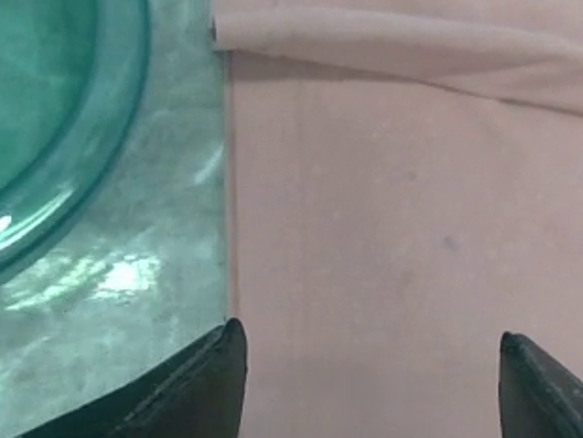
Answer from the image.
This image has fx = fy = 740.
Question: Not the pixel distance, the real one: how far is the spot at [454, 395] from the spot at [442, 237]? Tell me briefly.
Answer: About 6.5 cm apart.

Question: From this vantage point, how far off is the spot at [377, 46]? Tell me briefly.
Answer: It's about 29.2 cm away.

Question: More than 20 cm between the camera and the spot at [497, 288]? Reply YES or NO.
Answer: YES

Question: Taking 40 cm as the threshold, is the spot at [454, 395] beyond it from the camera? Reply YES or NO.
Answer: NO

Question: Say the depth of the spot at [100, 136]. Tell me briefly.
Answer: It's roughly 27.3 cm from the lens.

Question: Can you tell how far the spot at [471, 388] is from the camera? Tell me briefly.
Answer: Maybe 29.0 cm.

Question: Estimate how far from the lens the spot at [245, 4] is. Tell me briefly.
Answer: It's 29.9 cm away.

